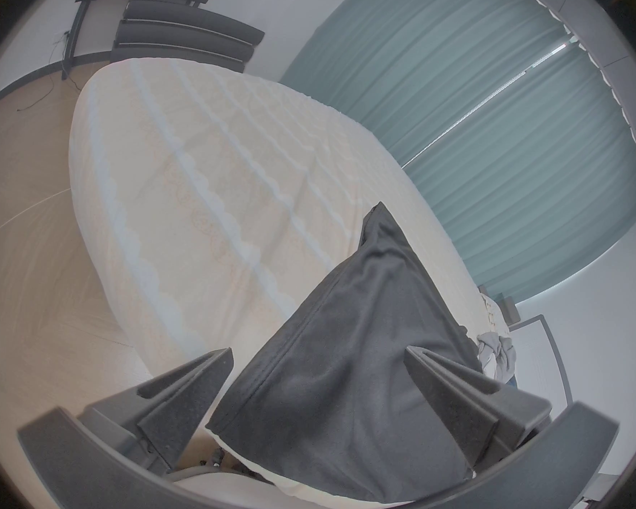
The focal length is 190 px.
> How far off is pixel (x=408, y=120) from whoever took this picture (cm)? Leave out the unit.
125.8
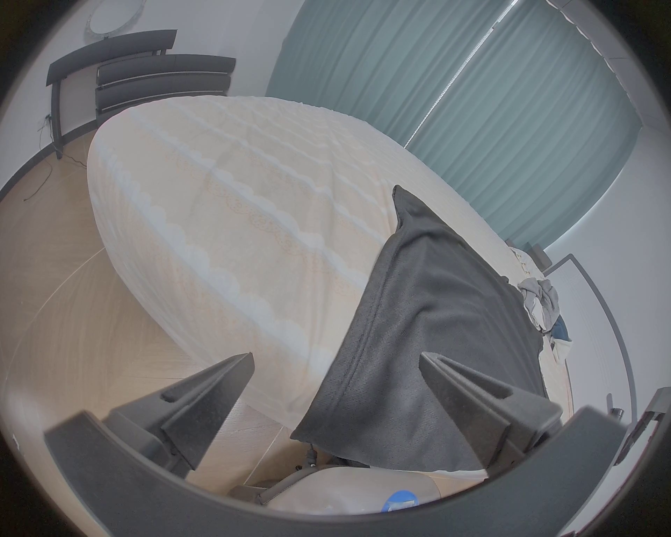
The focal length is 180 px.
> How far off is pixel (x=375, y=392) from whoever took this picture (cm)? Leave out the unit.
11.1
